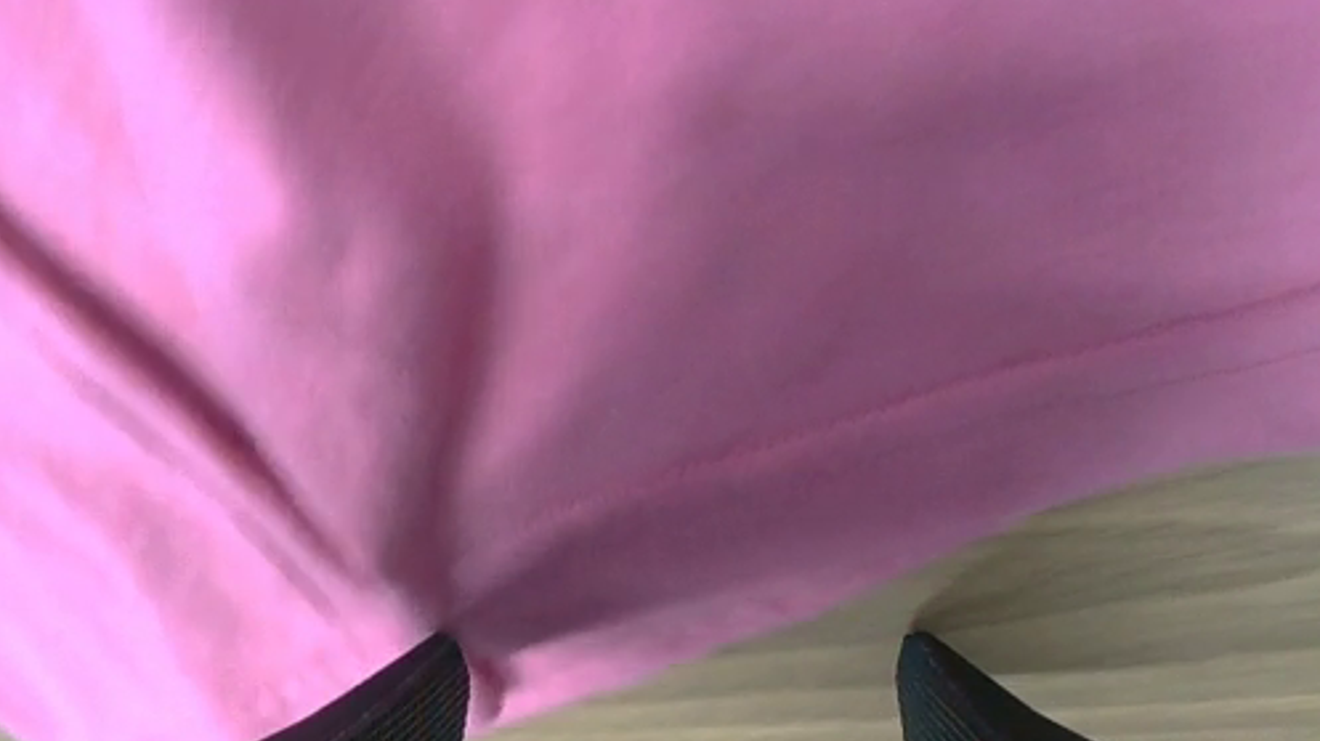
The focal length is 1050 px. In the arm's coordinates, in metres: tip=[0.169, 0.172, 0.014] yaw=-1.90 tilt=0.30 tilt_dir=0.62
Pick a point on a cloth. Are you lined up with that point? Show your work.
Cloth: at (572, 274)
Going straight down, the gripper lands at: (687, 629)
Offset right in the image ~ -0.011 m
Offset up in the image ~ 0.057 m
Image right, in the arm's axes = (cos(yaw), sin(yaw)) = (cos(-1.90), sin(-1.90)) = (-0.323, -0.946)
Image up, in the arm's axes = (-sin(yaw), cos(yaw)) = (0.946, -0.323)
Move = offset right * image right + offset up * image up = -0.011 * (-0.323, -0.946) + 0.057 * (0.946, -0.323) = (0.057, -0.008) m
New position = tip + move = (0.169, 0.172) + (0.057, -0.008) = (0.226, 0.164) m
Distance to move = sqrt(0.057**2 + (-0.008)**2) = 0.058 m
Lined up (within 0.02 m)? 0.058 >= 0.02, so no
